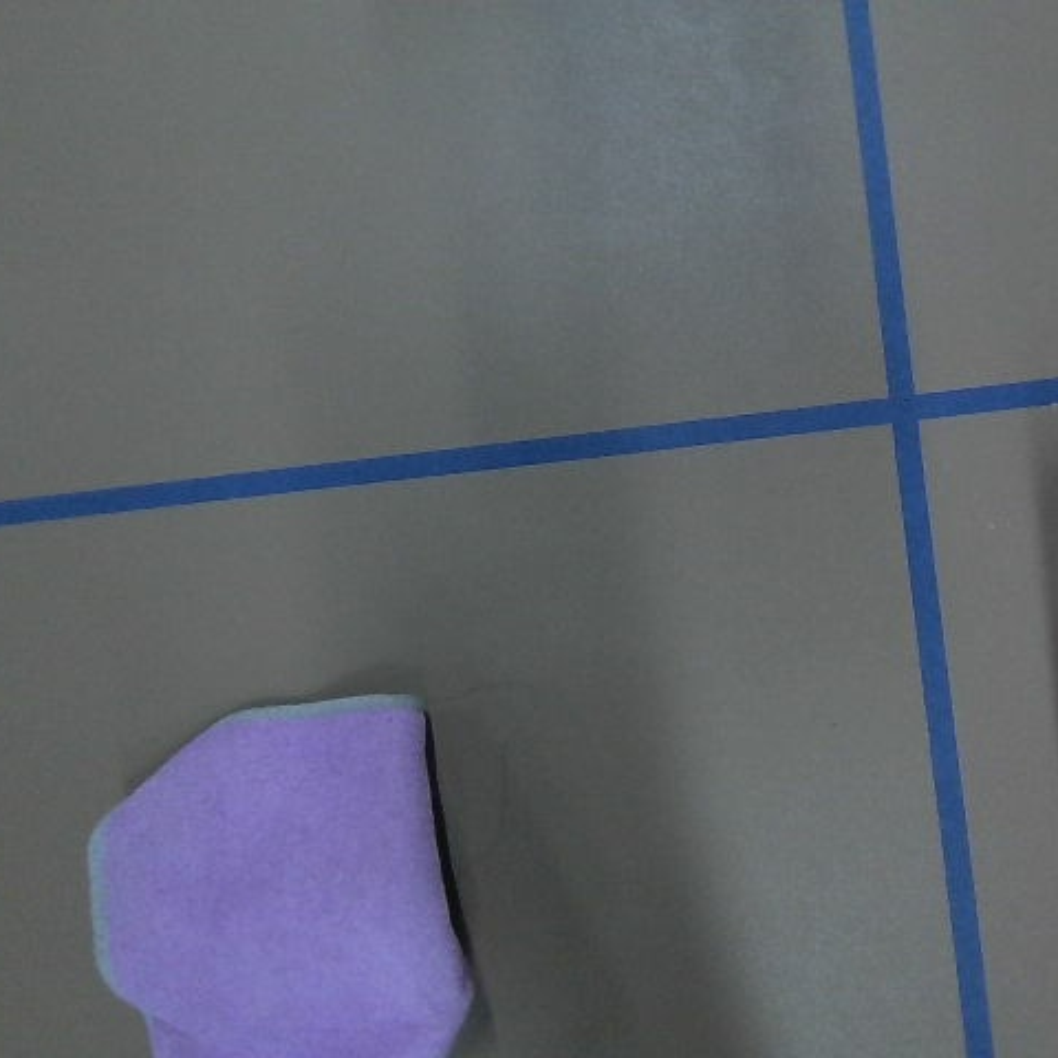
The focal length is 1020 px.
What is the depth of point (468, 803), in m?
0.400
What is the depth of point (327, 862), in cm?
37.6
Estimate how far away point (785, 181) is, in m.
0.403
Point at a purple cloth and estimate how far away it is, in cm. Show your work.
Pixel: (270, 913)
Endpoints: (94, 911), (440, 873)
Size in the image = sqrt((440 - 94)^2 + (911 - 873)^2) = 348 px
Actual size ≈ 13.4 cm
Depth = focal length * actual size / size in the image = 1020 * 13.4 / 348 = 39.3 cm
